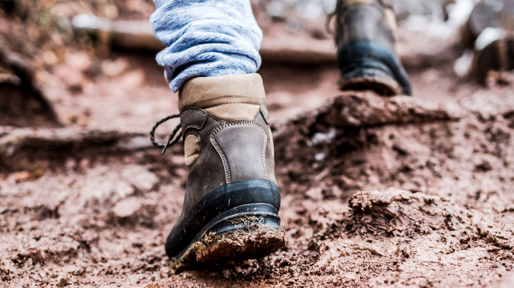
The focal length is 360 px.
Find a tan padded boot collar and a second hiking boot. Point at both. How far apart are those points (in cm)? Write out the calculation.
Tan padded boot collar: pixel (222, 91), depth: about 40.6 cm
Second hiking boot: pixel (227, 172), depth: about 39.3 cm
Gap in the image plane: about 9.1 cm
Depth gap = 40.6 - 39.3 = 1.3 cm
Distance = sqrt(gap in the image plane^2 + depth gap^2) = sqrt(9.1^2 + 1.3^2) = 9.2 cm
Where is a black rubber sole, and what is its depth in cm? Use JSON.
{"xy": [227, 220], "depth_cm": 37.4}
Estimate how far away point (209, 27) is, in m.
0.407
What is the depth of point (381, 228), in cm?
41.5
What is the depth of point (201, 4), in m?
0.423
